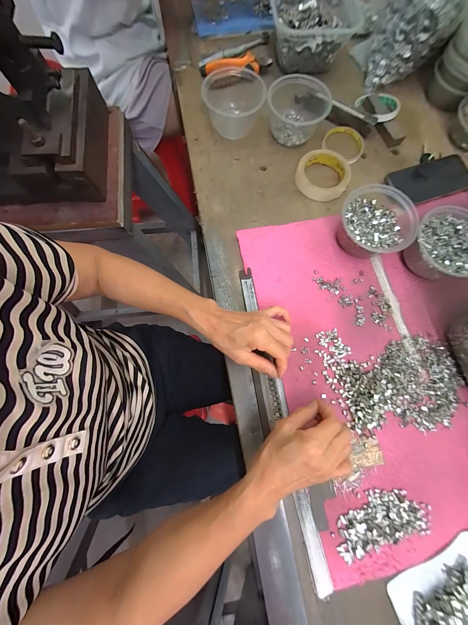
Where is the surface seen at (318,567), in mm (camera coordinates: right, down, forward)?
(111, 332, 291)

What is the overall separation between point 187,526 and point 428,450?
1.138 ft

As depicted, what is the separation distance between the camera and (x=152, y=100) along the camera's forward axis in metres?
0.672

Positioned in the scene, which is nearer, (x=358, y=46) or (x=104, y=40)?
(x=358, y=46)

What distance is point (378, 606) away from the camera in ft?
0.959

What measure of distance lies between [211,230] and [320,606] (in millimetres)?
571

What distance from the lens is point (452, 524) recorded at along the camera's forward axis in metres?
0.304

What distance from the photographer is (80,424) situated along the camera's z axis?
25.1 cm

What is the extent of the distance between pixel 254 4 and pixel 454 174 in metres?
0.604

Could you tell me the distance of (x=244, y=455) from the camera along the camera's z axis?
0.327m

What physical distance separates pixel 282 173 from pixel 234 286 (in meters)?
0.249

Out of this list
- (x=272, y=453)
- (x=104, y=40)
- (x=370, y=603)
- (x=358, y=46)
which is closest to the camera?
(x=272, y=453)

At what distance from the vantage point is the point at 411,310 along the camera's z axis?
374mm

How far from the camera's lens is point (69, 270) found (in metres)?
0.265

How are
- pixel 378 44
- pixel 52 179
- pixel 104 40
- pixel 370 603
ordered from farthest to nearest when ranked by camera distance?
1. pixel 104 40
2. pixel 378 44
3. pixel 52 179
4. pixel 370 603

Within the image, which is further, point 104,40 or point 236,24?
point 104,40

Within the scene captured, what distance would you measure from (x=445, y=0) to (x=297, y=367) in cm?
68.9

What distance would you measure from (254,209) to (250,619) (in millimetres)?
1114

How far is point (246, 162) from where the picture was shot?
1.450ft

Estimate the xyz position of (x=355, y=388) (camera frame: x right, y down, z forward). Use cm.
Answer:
(18.3, 11.4, 33.7)

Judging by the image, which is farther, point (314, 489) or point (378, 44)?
point (378, 44)

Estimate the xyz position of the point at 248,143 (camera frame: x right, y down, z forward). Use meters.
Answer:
(0.030, -0.342, 0.453)

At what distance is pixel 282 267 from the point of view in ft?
1.265
